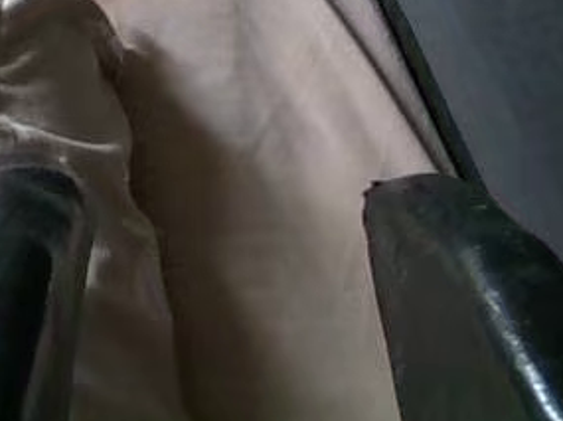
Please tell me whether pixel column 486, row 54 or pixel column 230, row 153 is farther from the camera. Pixel column 230, row 153.
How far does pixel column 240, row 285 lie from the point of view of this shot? Approx. 406mm.
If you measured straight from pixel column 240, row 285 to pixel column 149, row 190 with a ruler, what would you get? Approx. 80mm.
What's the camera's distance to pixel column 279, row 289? Approx. 405mm.
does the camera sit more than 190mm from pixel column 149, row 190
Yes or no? Yes.
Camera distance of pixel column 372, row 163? Approx. 450mm.
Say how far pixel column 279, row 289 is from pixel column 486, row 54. Approx. 157mm.
